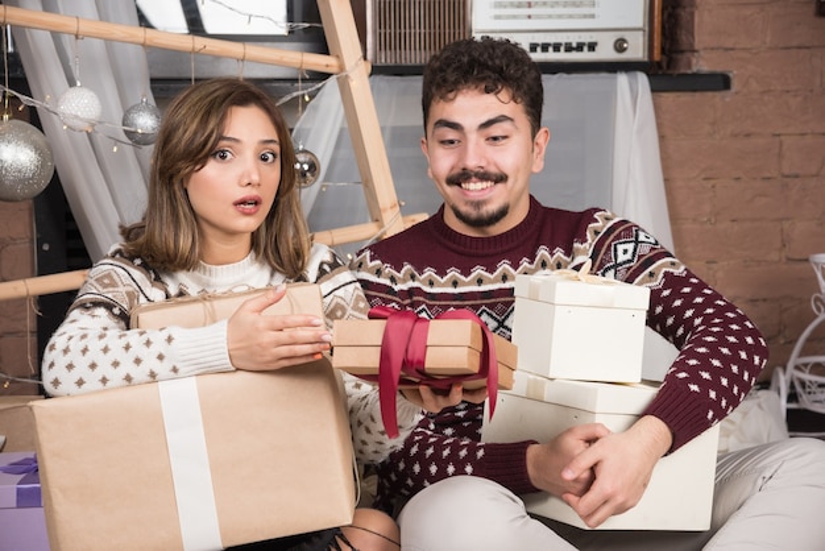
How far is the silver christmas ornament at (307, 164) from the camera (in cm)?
216.8
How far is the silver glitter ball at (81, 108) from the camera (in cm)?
198.2
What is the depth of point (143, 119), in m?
2.047
